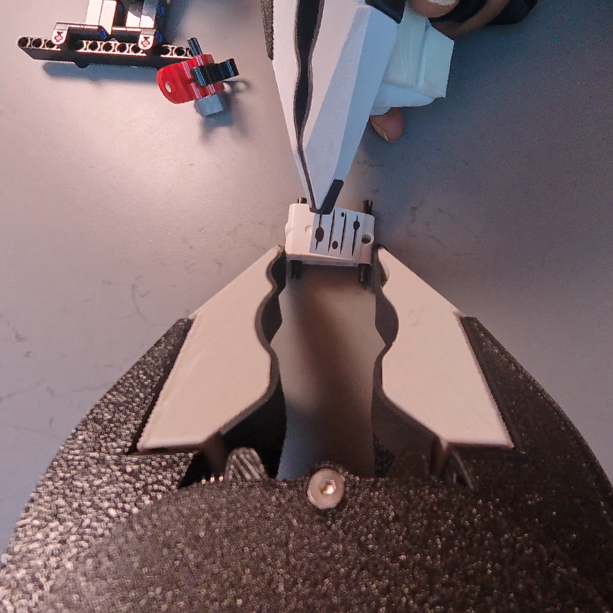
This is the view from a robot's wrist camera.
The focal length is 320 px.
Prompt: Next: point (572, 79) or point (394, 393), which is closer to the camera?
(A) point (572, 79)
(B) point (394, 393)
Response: B

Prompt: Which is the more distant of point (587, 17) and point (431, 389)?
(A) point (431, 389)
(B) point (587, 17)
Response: B

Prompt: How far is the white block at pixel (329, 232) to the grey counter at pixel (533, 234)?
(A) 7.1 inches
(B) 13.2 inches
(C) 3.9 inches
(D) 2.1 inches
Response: C

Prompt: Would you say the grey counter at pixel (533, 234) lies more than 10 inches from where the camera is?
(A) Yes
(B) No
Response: B

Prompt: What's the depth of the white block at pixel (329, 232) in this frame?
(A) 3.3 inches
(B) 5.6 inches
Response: B

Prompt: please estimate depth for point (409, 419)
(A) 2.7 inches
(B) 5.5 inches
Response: A

